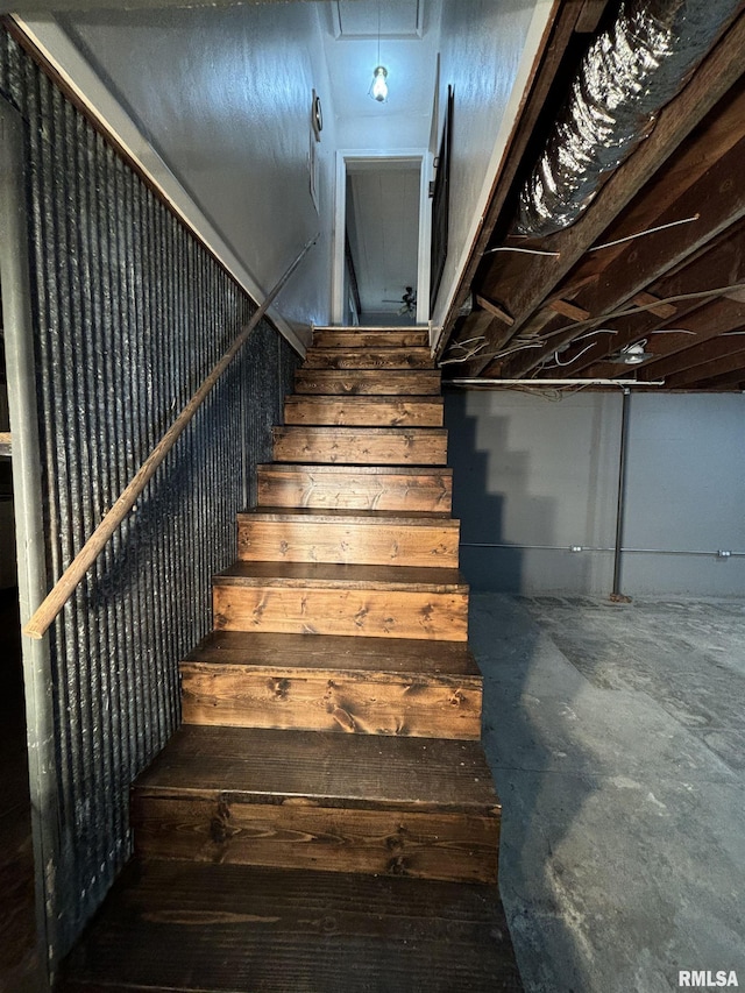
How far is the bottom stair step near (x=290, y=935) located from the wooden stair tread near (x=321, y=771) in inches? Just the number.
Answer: 12.5
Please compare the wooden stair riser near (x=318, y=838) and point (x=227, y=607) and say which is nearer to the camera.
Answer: wooden stair riser near (x=318, y=838)
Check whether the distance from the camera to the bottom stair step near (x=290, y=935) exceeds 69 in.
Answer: No
